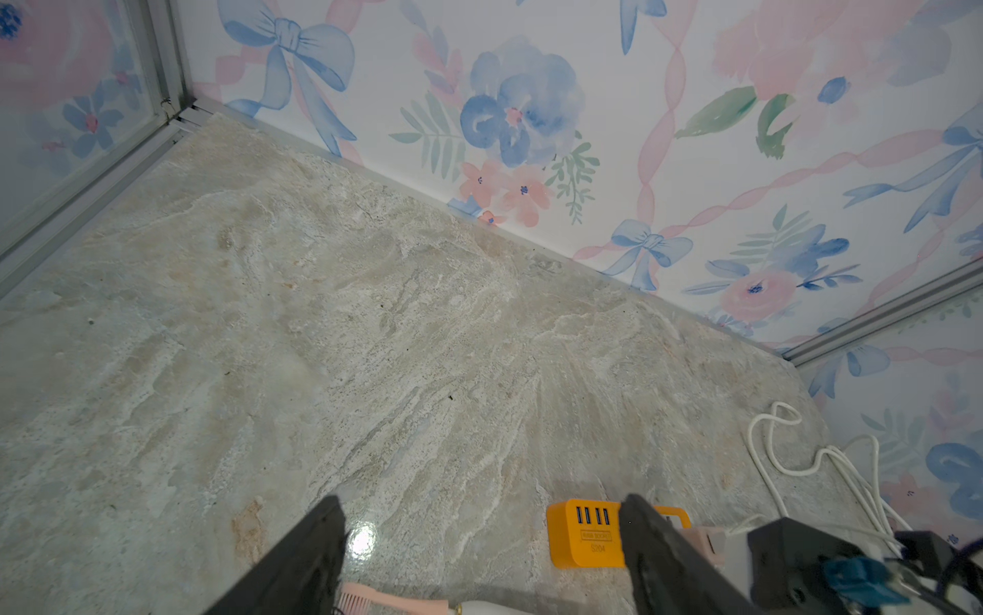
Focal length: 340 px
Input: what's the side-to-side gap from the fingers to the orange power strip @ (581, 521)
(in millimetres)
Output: For the orange power strip @ (581, 521): 87mm to the right.
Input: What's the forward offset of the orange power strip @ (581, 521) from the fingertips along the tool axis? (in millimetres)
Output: 132mm more.
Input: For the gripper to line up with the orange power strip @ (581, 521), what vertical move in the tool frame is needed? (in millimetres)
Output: Jog 205mm down.
